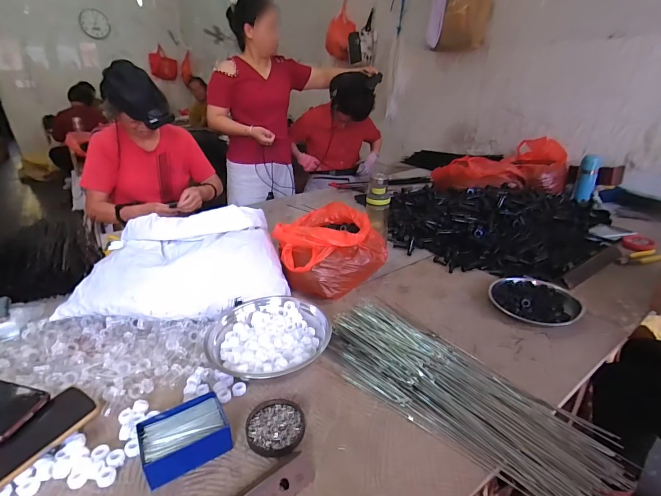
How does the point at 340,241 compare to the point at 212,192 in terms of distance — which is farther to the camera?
the point at 212,192

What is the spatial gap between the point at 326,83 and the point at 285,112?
281mm

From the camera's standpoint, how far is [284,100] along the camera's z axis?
178.5 cm

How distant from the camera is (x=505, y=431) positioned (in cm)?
50.2

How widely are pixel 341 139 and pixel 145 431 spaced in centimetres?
172.9

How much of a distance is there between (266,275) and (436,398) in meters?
0.406

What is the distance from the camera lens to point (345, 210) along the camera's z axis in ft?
3.325

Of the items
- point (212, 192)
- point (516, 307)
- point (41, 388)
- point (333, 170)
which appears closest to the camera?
point (41, 388)

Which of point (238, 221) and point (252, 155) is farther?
point (252, 155)

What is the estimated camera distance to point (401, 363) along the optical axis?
617 millimetres

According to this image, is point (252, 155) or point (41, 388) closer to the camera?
point (41, 388)

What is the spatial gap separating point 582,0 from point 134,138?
72.74 inches

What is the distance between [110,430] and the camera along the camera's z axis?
53.3cm

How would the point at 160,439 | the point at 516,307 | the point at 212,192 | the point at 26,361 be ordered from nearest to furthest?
the point at 160,439, the point at 26,361, the point at 516,307, the point at 212,192

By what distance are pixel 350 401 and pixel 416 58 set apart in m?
2.201

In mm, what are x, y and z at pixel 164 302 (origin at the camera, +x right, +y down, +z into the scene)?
(-331, 108, 707)

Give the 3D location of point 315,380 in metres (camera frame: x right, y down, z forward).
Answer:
(-0.025, 0.230, 0.615)

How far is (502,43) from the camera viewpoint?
1.717 metres

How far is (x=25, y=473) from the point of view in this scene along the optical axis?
460 mm

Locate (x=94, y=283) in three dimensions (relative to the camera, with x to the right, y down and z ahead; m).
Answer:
(-0.494, 0.074, 0.740)

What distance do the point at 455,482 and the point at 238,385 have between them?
35.0 cm

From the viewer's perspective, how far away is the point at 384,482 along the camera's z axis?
0.456 metres

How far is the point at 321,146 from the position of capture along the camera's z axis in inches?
76.72
